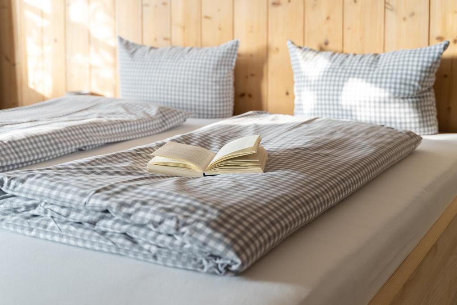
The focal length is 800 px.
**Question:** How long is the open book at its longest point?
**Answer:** 0.22 meters

